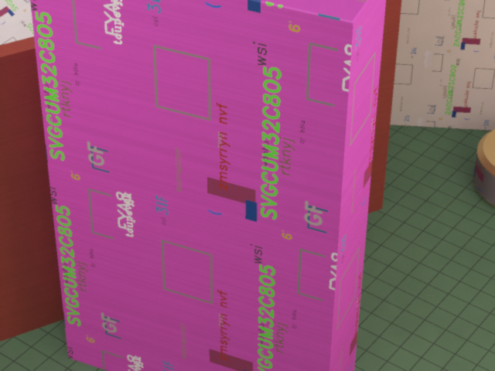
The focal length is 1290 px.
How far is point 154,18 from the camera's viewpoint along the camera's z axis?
671 mm

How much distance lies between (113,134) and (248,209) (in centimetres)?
8.8

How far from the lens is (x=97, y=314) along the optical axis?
2.716ft

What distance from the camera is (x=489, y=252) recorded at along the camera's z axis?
0.957 metres

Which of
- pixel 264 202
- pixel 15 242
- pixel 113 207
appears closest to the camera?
pixel 264 202

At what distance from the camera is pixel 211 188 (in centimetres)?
72.4

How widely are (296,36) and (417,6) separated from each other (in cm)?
39.3

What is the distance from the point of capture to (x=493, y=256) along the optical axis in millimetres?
953

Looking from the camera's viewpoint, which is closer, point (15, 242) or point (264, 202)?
point (264, 202)

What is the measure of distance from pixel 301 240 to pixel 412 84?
373 mm

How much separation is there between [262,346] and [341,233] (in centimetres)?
10.9

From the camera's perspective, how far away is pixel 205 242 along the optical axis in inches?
29.53

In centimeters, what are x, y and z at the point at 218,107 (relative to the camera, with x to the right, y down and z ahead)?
(-1.5, -4.1, 68.8)

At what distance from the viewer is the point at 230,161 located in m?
0.706

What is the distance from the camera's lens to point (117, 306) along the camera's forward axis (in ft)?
2.674

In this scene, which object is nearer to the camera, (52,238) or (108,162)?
(108,162)

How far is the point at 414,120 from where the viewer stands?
107.9 cm

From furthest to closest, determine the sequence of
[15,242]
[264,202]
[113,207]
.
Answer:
1. [15,242]
2. [113,207]
3. [264,202]

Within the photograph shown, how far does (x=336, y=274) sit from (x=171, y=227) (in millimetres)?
102

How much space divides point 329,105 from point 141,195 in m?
0.146

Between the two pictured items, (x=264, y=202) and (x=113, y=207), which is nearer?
(x=264, y=202)

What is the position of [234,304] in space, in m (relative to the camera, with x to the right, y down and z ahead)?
(-0.008, 0.071, 0.770)

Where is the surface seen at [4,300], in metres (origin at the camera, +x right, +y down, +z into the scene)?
(-0.162, 0.076, 0.859)
